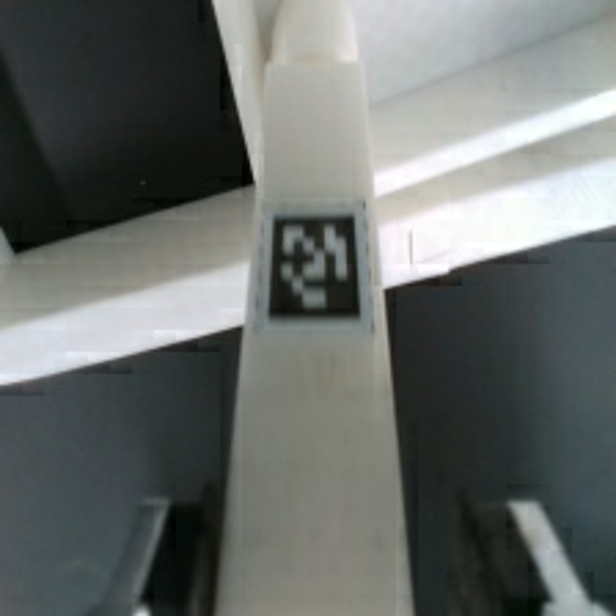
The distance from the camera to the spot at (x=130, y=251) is 20 cm.
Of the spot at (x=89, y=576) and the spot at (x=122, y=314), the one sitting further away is the spot at (x=89, y=576).
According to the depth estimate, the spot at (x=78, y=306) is 19 cm from the camera.
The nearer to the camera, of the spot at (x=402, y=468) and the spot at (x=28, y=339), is the spot at (x=28, y=339).
